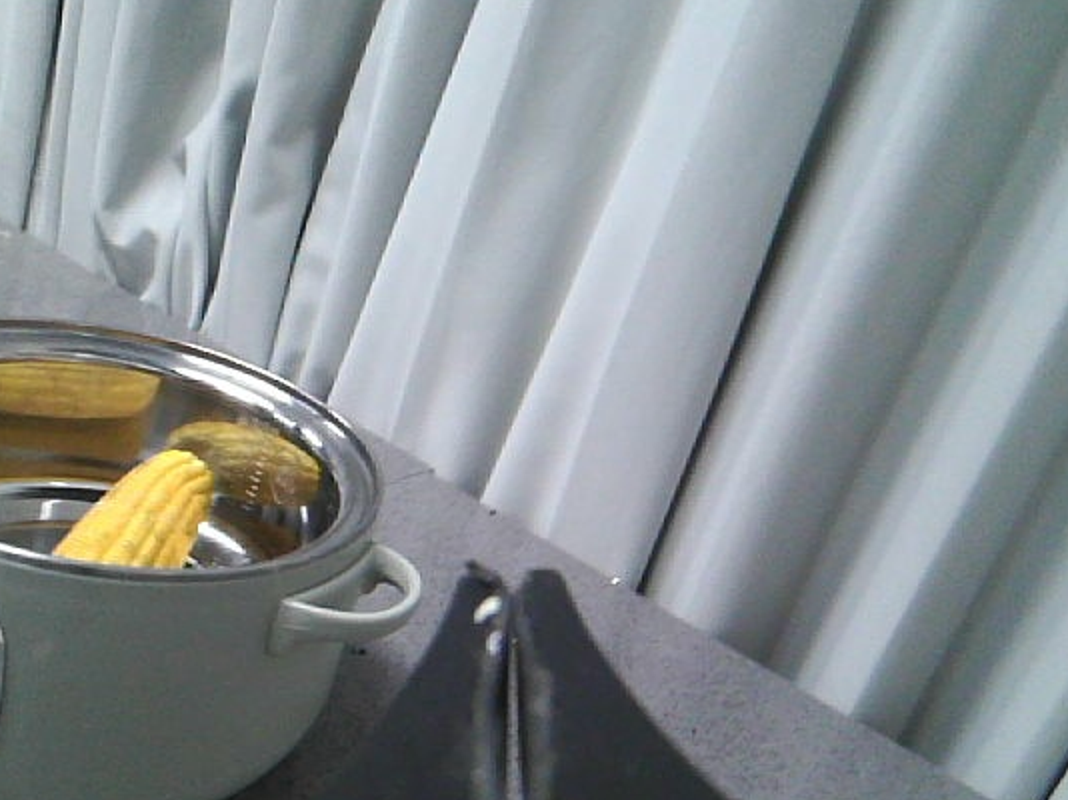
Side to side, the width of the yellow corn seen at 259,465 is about 4.2 cm.
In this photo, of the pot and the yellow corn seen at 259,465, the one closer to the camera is the pot.
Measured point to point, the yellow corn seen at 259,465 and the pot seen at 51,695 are 20.5 cm apart.
